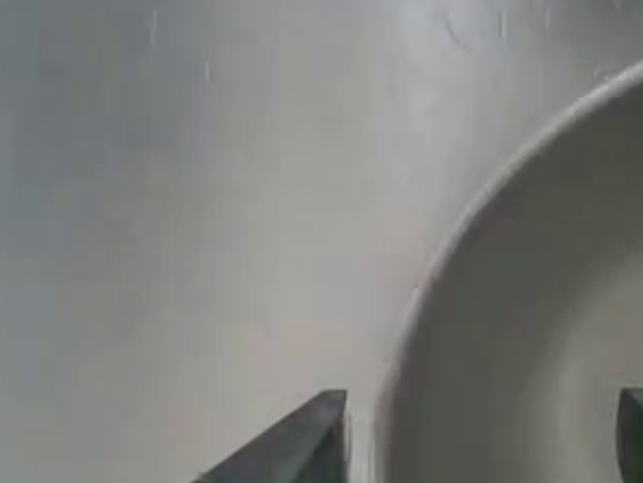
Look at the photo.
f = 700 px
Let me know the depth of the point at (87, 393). It's 35.4 centimeters away.
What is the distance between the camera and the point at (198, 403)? 34.1 centimeters.
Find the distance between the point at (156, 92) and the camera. Estimated at 35.3 centimeters.
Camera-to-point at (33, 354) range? It's roughly 36.1 centimeters from the lens.
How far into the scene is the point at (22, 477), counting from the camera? The depth is 35.9 centimeters.
